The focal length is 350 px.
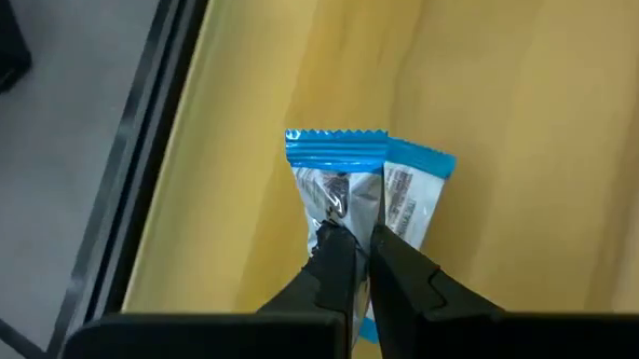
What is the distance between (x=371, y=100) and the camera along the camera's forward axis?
183mm

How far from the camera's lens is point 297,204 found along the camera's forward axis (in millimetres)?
190

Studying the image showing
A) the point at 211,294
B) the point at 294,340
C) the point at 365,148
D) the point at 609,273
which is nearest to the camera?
the point at 294,340

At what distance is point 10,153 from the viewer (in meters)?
1.757

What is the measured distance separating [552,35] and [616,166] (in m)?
0.065

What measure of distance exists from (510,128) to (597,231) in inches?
2.17

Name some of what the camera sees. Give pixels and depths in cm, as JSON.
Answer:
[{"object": "blue-and-white wrapped bar", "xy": [329, 187], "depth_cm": 10.2}, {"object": "bin", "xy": [519, 176], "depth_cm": 15.3}]

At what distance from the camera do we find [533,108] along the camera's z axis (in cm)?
15.5

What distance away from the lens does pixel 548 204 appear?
14.8cm

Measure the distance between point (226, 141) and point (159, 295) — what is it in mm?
101

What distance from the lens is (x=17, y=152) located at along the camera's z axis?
173.8cm

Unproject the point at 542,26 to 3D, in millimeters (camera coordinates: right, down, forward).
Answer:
(103, -71, 157)

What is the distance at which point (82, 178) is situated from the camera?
1.551m

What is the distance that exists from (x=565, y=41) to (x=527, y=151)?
5.3cm

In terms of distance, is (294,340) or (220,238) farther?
(220,238)

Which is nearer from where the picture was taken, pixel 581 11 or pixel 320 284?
pixel 320 284

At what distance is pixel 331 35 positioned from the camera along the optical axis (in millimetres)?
196

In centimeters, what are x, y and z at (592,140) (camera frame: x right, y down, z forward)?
(11.6, -1.7, 14.5)
